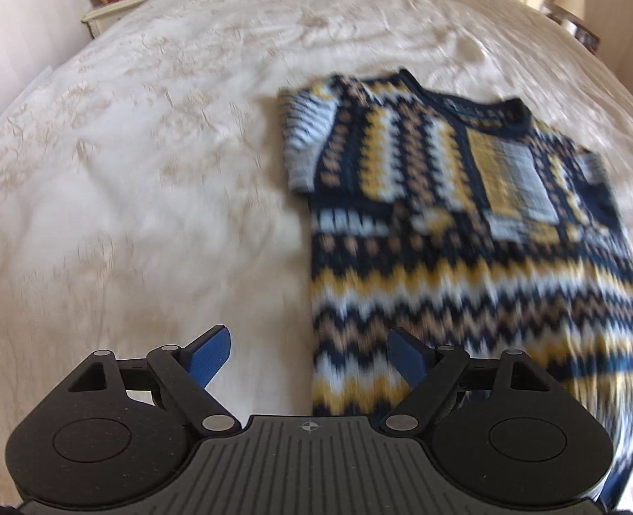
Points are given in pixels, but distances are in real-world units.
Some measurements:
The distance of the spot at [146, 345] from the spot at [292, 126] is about 214 mm.
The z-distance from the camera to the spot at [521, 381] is 75 mm.
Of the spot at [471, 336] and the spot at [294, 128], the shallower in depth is the spot at [471, 336].
